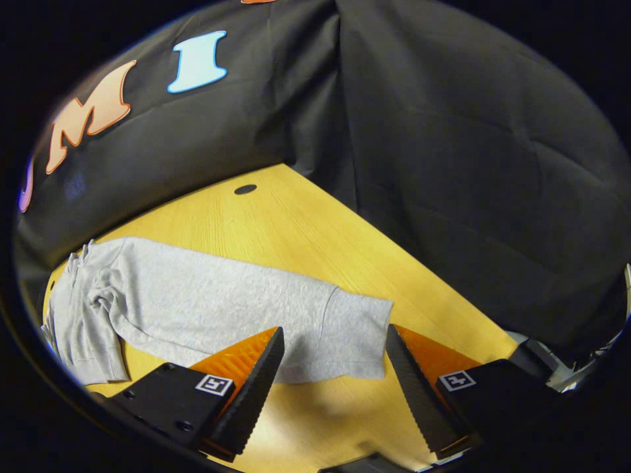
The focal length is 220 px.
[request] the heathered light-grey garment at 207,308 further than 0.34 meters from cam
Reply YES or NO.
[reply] NO
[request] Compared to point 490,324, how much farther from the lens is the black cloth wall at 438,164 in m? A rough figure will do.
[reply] 0.40 meters
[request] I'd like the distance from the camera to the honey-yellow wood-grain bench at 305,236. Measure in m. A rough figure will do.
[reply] 0.31 meters
